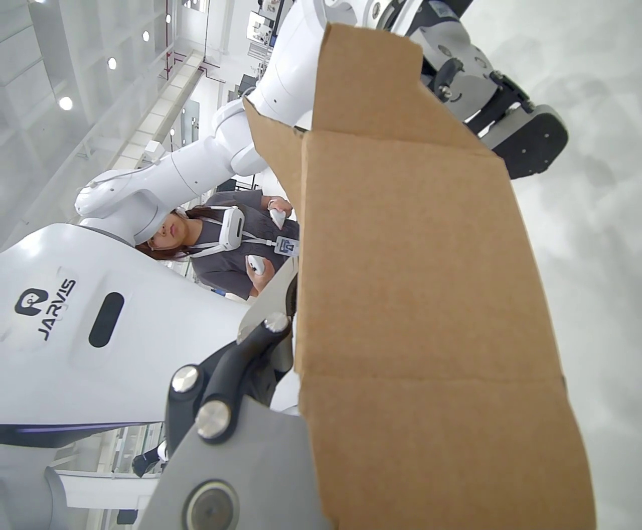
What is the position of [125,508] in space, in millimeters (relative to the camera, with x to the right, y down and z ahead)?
(-2925, 3980, 3348)

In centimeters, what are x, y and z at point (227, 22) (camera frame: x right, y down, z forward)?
(-192.2, -548.2, 518.7)

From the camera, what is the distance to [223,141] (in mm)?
376

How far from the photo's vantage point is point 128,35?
427.9cm

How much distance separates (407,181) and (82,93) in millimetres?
6231

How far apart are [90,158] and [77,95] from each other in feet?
3.590

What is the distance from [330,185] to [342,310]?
1.50 inches

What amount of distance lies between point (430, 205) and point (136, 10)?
729.9cm

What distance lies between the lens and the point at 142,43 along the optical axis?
186.62 inches

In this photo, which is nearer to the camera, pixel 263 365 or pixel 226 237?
pixel 263 365

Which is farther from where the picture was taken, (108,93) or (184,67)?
(184,67)

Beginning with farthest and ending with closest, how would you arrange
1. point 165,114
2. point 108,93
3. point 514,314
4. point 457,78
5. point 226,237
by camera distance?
point 165,114, point 108,93, point 226,237, point 457,78, point 514,314

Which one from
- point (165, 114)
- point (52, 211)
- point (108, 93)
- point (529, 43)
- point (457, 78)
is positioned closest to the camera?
point (457, 78)

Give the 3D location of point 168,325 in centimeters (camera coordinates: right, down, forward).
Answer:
(-20.7, 10.0, 34.6)

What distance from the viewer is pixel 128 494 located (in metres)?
3.542

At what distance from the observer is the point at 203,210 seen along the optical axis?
973 millimetres

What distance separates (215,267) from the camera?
92.3cm

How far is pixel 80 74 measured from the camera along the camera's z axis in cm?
367.3

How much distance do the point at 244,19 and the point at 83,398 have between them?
7.529 metres

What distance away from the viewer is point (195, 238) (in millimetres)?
930

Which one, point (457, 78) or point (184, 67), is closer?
point (457, 78)

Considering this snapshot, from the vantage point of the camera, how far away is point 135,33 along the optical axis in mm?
4425
